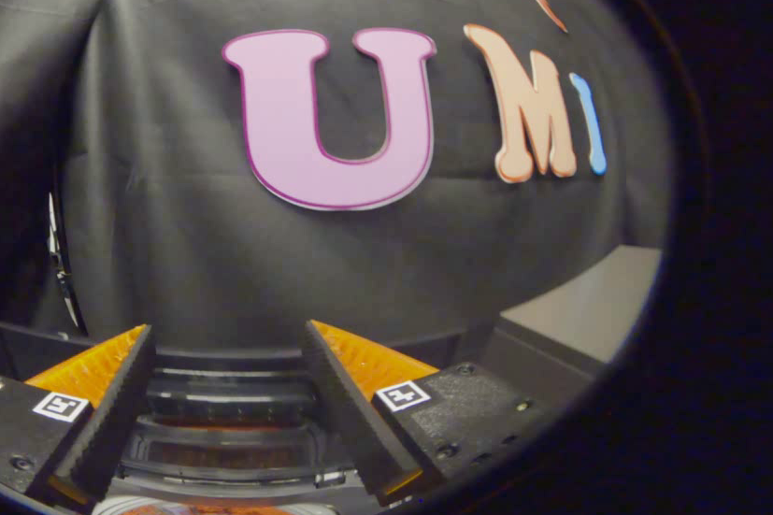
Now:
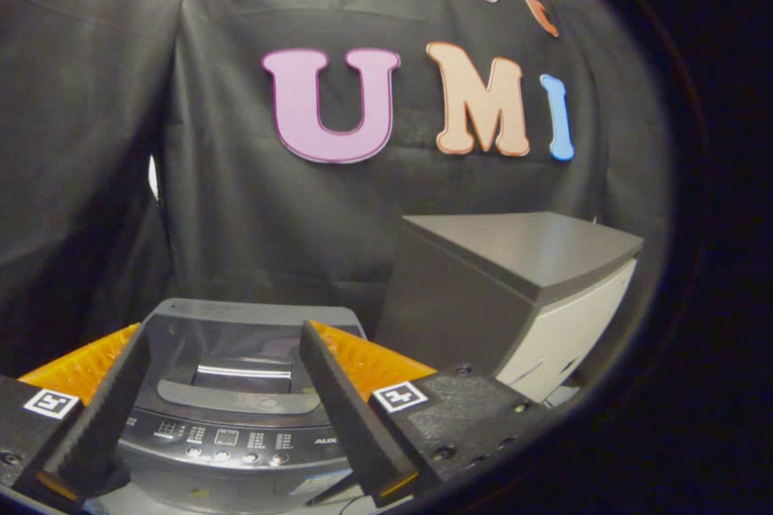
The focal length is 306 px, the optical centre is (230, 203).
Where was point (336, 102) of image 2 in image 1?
[342, 110]
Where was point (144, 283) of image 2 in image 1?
hidden
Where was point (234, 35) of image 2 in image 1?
[183, 20]
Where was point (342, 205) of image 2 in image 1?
[359, 276]
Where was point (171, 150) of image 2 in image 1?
[71, 199]
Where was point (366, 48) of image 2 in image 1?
[383, 27]
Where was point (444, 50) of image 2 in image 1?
[484, 35]
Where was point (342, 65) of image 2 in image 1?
[350, 52]
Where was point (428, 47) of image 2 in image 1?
[466, 29]
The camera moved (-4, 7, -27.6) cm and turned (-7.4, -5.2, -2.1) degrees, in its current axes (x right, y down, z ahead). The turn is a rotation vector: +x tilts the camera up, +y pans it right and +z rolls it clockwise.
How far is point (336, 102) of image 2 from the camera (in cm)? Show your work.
Same point in image 1: (342, 110)
Lens distortion: too large to triangulate
Depth by eye ≈ 61.9 cm
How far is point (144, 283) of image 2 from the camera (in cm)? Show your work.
Same point in image 1: hidden, so can't triangulate
Depth by eye ≈ 61.1 cm
